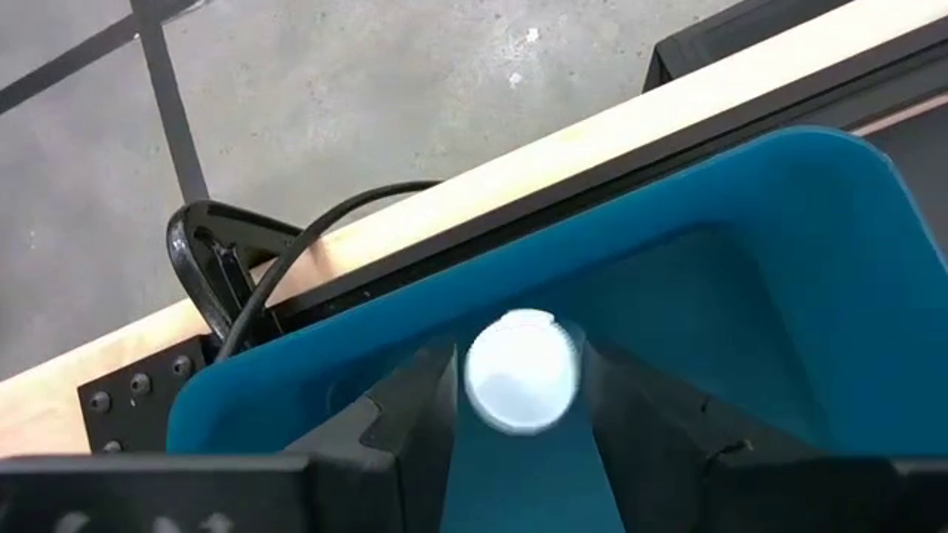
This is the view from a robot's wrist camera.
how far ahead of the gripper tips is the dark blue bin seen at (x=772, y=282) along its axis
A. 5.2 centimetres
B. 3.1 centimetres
A
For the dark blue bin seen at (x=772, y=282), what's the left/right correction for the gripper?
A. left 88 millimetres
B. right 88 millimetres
B
